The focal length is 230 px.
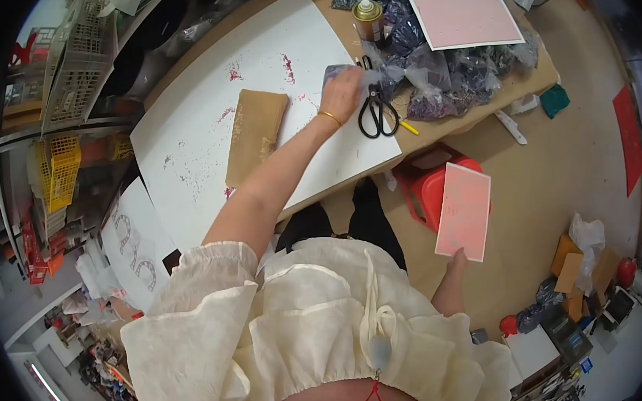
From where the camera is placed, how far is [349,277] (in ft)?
0.82

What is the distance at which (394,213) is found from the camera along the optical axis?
130.8cm

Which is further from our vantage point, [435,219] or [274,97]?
[435,219]

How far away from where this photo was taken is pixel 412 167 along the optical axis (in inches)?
42.18

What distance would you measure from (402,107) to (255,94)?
385 millimetres

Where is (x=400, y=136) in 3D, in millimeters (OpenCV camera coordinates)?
(200, -164, 548)

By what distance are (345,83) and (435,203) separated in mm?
604

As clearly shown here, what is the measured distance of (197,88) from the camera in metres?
0.61

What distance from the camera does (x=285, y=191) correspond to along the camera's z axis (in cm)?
36.8

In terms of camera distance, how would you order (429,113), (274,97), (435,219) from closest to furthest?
(429,113) → (274,97) → (435,219)

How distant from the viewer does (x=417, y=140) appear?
1.783 ft

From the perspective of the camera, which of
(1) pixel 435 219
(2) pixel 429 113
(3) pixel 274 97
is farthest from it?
(1) pixel 435 219

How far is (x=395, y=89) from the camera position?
49.9 cm

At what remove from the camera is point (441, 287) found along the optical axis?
1.685 feet

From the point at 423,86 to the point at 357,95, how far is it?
0.15 metres

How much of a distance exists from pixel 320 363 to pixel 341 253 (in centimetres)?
18.2

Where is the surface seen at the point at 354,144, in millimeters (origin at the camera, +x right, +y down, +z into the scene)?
(85, -143, 575)

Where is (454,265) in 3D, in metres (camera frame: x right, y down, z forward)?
(0.393, 0.192, 0.586)

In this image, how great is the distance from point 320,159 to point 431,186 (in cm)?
47.4

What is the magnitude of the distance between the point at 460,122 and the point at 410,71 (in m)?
0.22

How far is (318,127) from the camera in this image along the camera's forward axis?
0.42 metres

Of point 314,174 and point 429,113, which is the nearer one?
point 429,113
